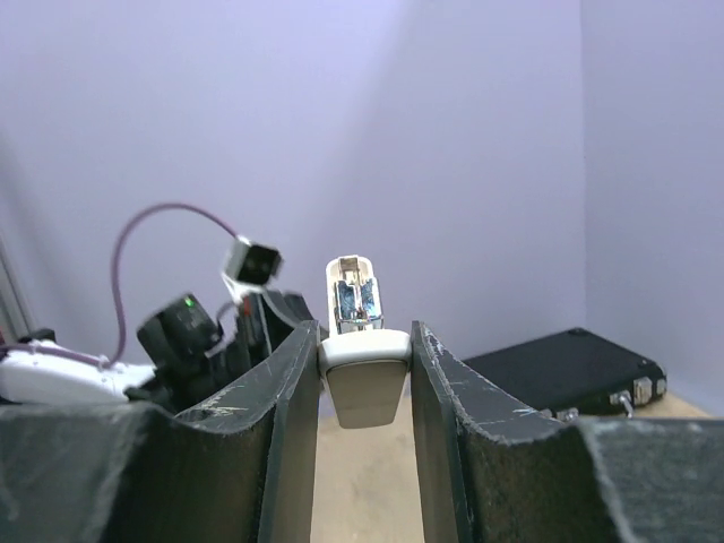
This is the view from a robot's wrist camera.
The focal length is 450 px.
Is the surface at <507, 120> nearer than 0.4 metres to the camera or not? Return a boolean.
False

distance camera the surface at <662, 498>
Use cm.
Roughly 3.0 centimetres

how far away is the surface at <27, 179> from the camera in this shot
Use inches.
Roughly 26.4 inches

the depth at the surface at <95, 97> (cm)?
Roughly 66.7 centimetres

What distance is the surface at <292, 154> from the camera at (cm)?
Roughly 75.0 centimetres

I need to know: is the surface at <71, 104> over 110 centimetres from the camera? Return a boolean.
False

